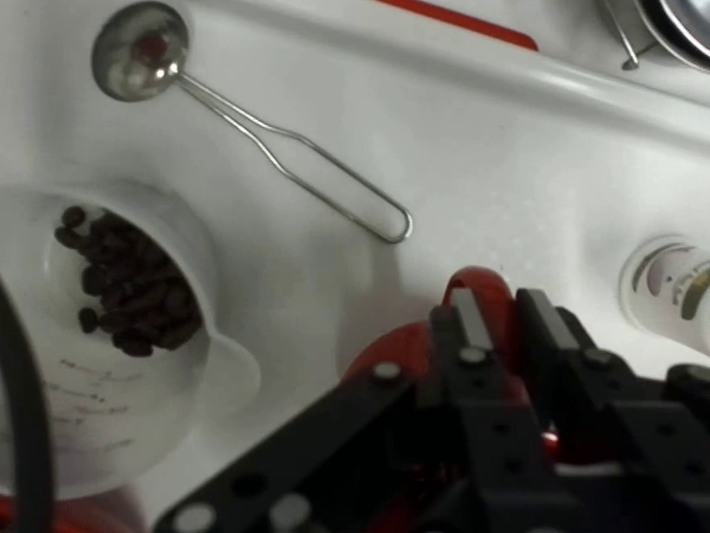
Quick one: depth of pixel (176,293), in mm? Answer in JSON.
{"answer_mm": 214}

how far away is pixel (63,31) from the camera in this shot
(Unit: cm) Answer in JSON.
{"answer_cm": 21.0}

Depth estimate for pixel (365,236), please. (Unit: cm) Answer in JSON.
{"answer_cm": 23.8}

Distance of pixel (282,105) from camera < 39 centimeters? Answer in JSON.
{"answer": true}

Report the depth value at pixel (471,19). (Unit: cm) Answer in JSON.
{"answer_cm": 22.0}

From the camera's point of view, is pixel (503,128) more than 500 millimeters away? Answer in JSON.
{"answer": false}

